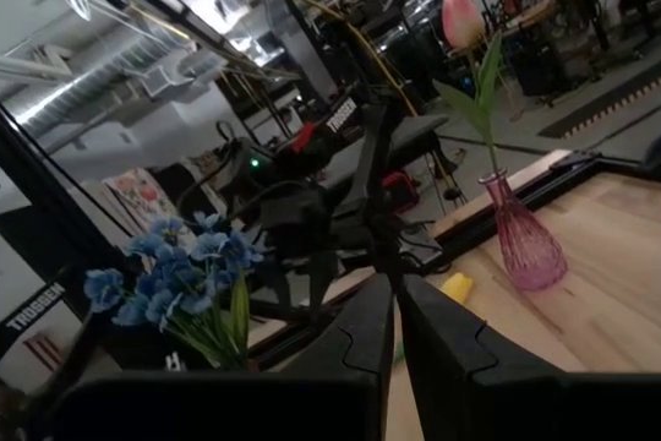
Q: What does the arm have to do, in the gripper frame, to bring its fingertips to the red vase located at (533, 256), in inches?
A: 7.3 to the right / 5.5 down / 12.4 forward
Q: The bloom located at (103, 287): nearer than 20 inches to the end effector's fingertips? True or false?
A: True
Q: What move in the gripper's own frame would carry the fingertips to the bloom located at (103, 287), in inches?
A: 8.8 to the left / 4.3 down / 7.5 forward
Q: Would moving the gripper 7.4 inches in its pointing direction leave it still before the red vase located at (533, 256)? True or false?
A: True
